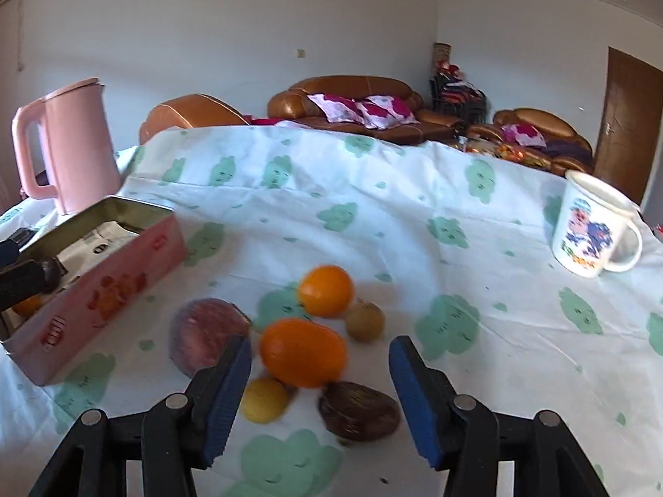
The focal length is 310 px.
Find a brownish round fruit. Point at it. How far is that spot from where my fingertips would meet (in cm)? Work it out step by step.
Where the fingertips would meet: pixel (320, 347), depth ≈ 12.9 cm
Brownish round fruit: pixel (365, 321), depth ≈ 18.9 cm
Ahead = object depth - fingertip depth = 18.9 - 12.9 = 6.0 cm
Right of the fingertips ≈ 2.9 cm
Down from the fingertips ≈ 0.0 cm
Distance = sqrt(ahead^2 + right^2 + down^2) = sqrt(6.0^2 + 2.9^2 + 0.0^2) = 6.7 cm
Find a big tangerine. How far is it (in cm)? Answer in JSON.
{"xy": [302, 352], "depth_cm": 14.8}
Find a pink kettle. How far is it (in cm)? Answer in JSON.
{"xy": [84, 146], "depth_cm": 35.7}
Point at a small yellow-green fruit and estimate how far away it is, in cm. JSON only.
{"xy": [266, 399], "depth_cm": 14.3}
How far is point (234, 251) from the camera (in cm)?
28.4
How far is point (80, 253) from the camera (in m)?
0.281
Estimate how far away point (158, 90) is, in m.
1.892
